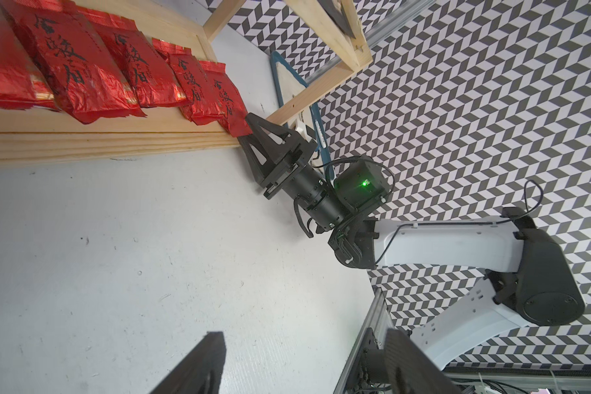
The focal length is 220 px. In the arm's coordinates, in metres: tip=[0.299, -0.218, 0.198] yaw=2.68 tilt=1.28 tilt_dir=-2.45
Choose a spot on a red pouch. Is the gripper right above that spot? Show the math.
Red pouch: pixel (64, 45)
Spot straight below the gripper: (122, 354)
Offset right in the image ≈ -0.132 m
Offset up in the image ≈ 0.185 m
Image right, in the arm's axes = (cos(yaw), sin(yaw)) = (cos(2.68), sin(2.68)) = (-0.895, 0.445)
Image up, in the arm's axes = (-sin(yaw), cos(yaw)) = (-0.445, -0.895)
Move = offset right × image right + offset up × image up = -0.132 × (-0.895, 0.445) + 0.185 × (-0.445, -0.895) = (0.036, -0.224) m
Target = tip + move = (0.299, -0.218) + (0.036, -0.224) = (0.335, -0.442) m
Distance to move = √(0.036² + (-0.224)²) = 0.227 m
Lined up (within 0.02 m)? 0.227 ≥ 0.02, so no
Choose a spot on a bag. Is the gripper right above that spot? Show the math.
Bag: pixel (233, 122)
Spot straight below the gripper: (122, 354)
Offset right in the image ≈ 0.022 m
Offset up in the image ≈ 0.276 m
Image right, in the arm's axes = (cos(yaw), sin(yaw)) = (cos(2.68), sin(2.68)) = (-0.895, 0.445)
Image up, in the arm's axes = (-sin(yaw), cos(yaw)) = (-0.445, -0.895)
Move = offset right × image right + offset up × image up = 0.022 × (-0.895, 0.445) + 0.276 × (-0.445, -0.895) = (-0.143, -0.237) m
Target = tip + move = (0.299, -0.218) + (-0.143, -0.237) = (0.156, -0.455) m
Distance to move = √((-0.143)² + (-0.237)²) = 0.277 m
Lined up (within 0.02 m)? 0.277 ≥ 0.02, so no
